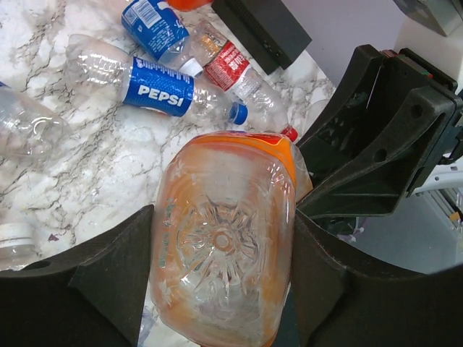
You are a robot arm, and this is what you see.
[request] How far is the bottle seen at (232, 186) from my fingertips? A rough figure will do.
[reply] 0.02m
